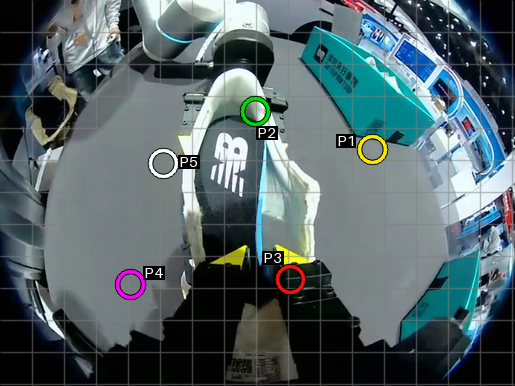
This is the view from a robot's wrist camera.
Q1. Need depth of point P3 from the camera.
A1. I'd estimate 75 mm.

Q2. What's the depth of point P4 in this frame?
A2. 126 mm from the camera.

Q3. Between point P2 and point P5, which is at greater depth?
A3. My answer is point P5.

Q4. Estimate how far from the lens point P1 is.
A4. Its depth is about 307 mm.

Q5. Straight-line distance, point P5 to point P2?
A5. My estimate is 143 mm.

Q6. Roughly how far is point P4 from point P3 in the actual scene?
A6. Best guess: 182 mm.

